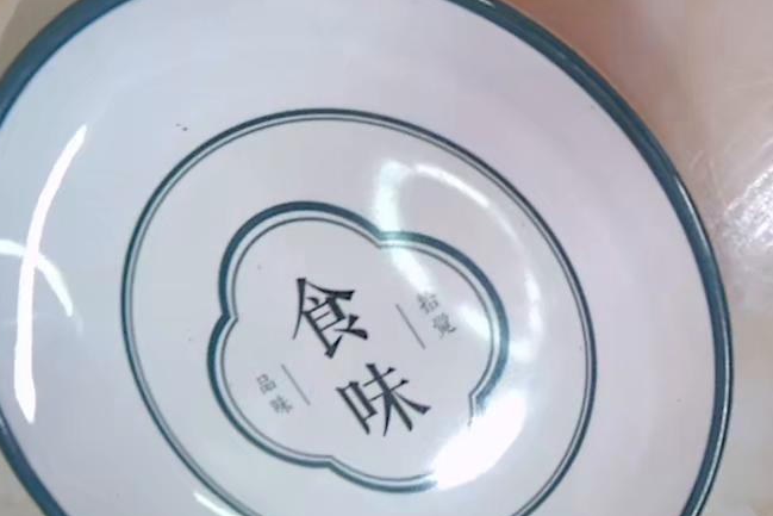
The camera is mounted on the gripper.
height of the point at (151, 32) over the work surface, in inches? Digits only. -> 0.6
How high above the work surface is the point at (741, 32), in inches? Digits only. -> 0.0
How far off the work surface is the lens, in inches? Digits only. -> 6.6
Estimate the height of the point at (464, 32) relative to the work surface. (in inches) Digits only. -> 0.6
